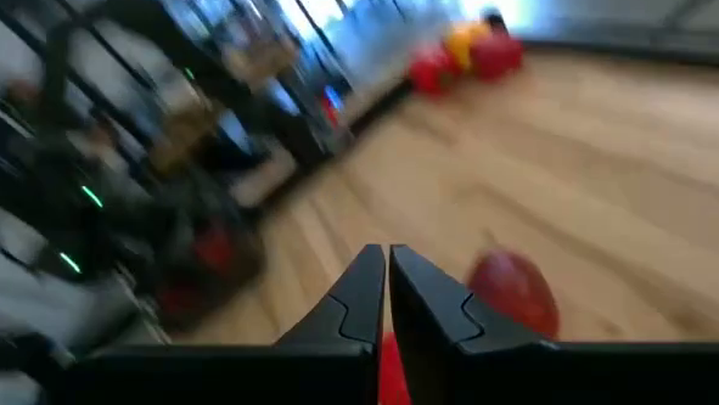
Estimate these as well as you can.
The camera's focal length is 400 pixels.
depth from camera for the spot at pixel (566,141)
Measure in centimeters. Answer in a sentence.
I'd say 42.8 cm.

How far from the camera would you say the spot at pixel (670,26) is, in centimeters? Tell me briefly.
Depth: 44.3 cm.

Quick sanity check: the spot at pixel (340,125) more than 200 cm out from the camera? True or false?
False

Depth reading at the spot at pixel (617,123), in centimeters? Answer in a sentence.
It's roughly 40.9 cm from the lens.

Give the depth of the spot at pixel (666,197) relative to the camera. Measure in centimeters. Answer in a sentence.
That's 33.1 cm.

